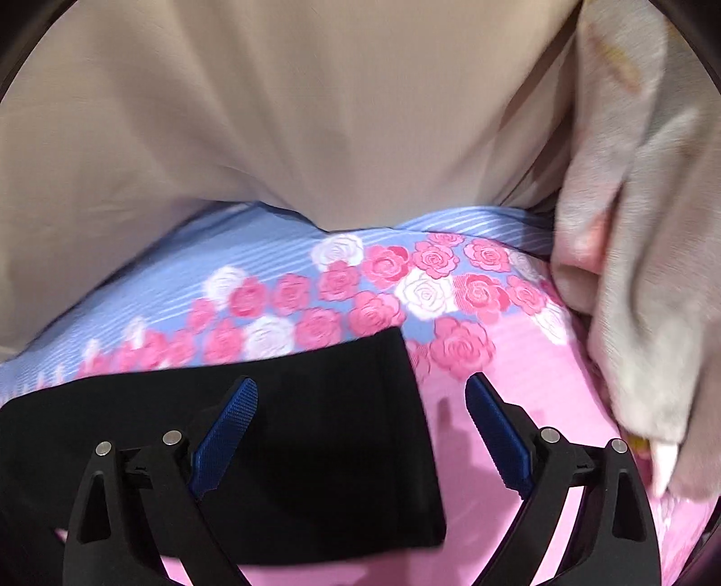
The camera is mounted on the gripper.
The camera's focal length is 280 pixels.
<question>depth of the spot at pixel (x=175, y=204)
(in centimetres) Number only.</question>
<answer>19.1</answer>
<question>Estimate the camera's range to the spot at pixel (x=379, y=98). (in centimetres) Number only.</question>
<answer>13.0</answer>
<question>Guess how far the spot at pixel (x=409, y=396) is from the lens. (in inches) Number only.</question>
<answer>5.1</answer>
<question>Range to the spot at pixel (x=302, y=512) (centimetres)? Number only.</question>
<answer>10.0</answer>
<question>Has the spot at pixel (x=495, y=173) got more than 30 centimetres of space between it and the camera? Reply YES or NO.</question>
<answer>NO</answer>
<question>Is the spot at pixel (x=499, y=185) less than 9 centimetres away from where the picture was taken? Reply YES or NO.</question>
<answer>NO</answer>
